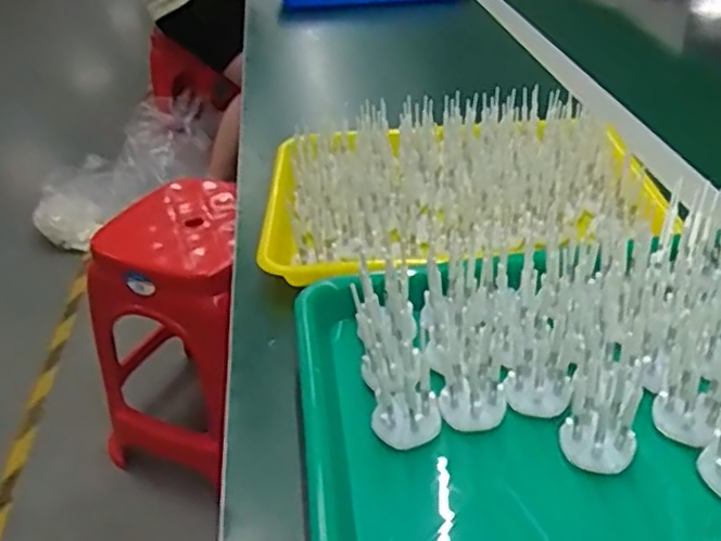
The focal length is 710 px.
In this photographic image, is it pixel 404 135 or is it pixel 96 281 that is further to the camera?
pixel 96 281

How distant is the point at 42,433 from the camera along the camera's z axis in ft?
4.270

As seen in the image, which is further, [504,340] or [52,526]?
[52,526]

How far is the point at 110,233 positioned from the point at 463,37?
64.4cm

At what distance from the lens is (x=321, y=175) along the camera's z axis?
61.9 cm

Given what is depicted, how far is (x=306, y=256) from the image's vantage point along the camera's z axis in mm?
553

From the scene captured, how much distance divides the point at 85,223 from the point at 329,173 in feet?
4.135

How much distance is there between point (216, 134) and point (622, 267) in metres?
1.471

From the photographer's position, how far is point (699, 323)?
1.405 ft

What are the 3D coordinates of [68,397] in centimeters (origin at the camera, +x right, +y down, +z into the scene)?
(-58.4, 25.3, 142.9)

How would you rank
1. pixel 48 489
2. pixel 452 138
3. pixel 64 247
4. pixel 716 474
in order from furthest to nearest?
pixel 64 247
pixel 48 489
pixel 452 138
pixel 716 474

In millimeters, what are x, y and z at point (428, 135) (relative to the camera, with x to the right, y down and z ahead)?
(62, -124, 656)

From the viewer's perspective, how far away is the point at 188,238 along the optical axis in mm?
1067

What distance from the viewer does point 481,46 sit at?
1.150 metres

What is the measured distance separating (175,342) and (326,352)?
1.008 meters

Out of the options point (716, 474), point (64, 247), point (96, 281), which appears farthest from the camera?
point (64, 247)

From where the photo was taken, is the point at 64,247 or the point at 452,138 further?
the point at 64,247

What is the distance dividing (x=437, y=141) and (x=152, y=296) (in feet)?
1.859

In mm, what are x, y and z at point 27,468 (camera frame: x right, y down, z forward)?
(-593, 353, 1270)

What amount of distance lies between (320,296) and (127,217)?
72.9 centimetres

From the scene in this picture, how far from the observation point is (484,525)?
0.357m

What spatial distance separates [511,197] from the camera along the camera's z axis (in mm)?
595

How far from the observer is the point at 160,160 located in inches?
66.79
